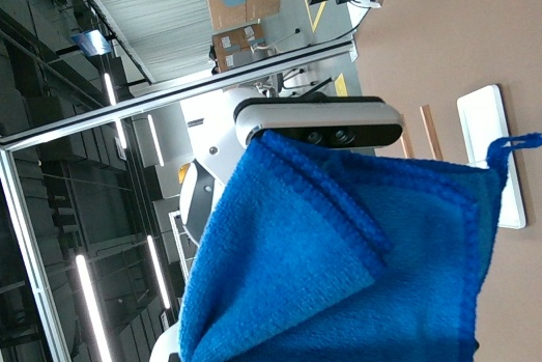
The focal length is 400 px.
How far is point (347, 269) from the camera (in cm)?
13.6
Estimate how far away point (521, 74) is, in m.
0.580
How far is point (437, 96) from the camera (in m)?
0.807
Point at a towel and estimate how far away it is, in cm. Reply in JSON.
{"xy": [340, 266], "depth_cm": 13.6}
